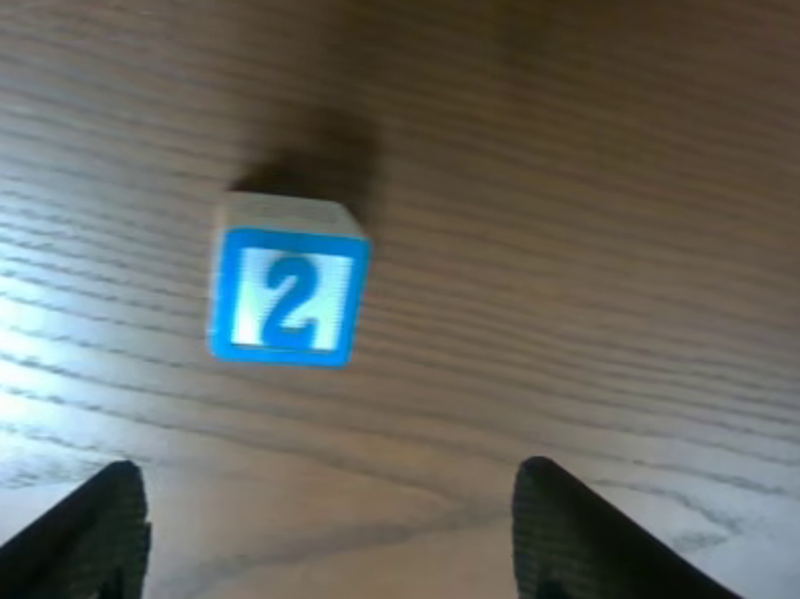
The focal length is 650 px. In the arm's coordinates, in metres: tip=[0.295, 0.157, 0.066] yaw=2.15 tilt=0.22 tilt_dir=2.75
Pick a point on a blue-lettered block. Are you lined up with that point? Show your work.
Blue-lettered block: at (294, 246)
Going straight down, the gripper lands at: (283, 368)
Offset right in the image ≈ 0.002 m
Offset up in the image ≈ 0.027 m
Image right, in the arm's axes = (cos(yaw), sin(yaw)) = (cos(2.15), sin(2.15)) = (-0.547, 0.837)
Image up, in the arm's axes = (-sin(yaw), cos(yaw)) = (-0.837, -0.547)
Move = offset right × image right + offset up × image up = 0.002 × (-0.547, 0.837) + 0.027 × (-0.837, -0.547) = (-0.024, -0.013) m
New position = tip + move = (0.295, 0.157) + (-0.024, -0.013) = (0.271, 0.144) m
Distance to move = √((-0.024)² + (-0.013)²) = 0.027 m
Lined up (within 0.02 m)? 0.027 ≥ 0.02, so no
